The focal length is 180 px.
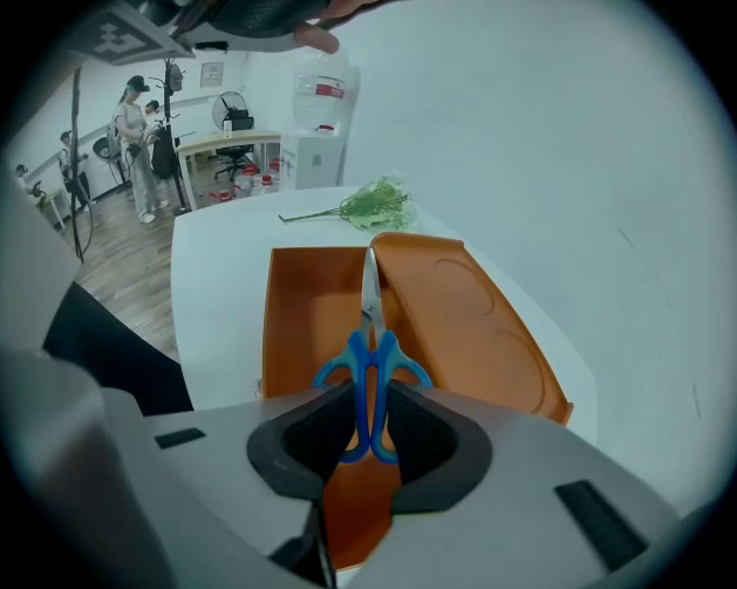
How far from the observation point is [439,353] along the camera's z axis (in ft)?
0.41

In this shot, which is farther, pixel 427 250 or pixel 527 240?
pixel 527 240

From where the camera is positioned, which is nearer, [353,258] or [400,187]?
[353,258]

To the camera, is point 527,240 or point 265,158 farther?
point 265,158

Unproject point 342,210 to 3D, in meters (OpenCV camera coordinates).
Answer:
(-0.049, -0.160, 0.314)

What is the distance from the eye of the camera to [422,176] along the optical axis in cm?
60.6

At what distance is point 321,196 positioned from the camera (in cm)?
36.1

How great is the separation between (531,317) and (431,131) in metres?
0.70

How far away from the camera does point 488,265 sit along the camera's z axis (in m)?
0.40

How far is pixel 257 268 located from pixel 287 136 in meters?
0.87

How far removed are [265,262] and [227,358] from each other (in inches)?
5.18

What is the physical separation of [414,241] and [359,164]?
874 mm

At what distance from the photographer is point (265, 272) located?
0.686 feet

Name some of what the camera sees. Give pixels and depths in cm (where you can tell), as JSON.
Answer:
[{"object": "orange container", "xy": [455, 322], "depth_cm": 14.9}, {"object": "desk", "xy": [233, 142]}, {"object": "fan", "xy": [233, 108]}, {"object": "scissors", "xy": [372, 367]}, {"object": "person", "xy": [140, 139]}]

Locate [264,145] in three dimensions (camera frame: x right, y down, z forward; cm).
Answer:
(-73.2, -103.7, 90.7)

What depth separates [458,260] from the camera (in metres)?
0.21

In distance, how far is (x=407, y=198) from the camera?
315 millimetres

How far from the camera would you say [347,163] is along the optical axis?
85.4 centimetres
